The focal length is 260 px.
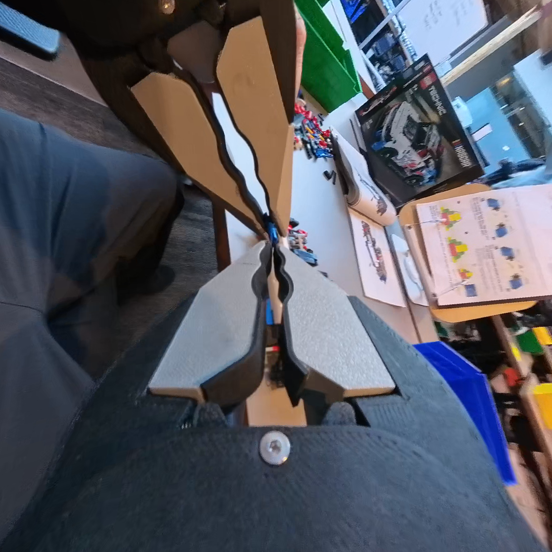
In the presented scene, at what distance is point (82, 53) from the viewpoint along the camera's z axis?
104 millimetres

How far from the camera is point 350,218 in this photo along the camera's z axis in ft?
2.074

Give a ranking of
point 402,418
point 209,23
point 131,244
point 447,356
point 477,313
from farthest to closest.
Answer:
point 477,313
point 447,356
point 131,244
point 209,23
point 402,418

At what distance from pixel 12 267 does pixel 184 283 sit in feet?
2.497

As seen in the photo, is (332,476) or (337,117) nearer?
(332,476)

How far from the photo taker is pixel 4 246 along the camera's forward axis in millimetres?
262

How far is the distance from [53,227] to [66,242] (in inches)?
0.92

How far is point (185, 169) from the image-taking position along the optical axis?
131 mm

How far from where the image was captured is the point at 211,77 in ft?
0.444

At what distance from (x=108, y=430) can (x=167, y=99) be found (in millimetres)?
128

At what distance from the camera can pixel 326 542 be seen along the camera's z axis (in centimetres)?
4.0

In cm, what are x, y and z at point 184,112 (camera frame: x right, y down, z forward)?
(-4.2, -7.6, 11.7)

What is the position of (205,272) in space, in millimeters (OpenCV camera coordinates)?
(-302, -14, 1102)

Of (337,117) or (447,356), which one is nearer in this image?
(447,356)

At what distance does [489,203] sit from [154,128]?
0.833 m

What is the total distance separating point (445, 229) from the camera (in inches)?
27.07

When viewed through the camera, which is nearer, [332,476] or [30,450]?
[332,476]

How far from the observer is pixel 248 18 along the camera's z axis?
0.100 metres

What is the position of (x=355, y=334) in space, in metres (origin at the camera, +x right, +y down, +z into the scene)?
(0.025, 0.018, 0.080)

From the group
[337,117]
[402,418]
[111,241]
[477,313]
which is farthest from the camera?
[337,117]

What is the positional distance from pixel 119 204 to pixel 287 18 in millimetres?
365

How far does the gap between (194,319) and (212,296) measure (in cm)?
1.3

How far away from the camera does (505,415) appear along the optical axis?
1580mm
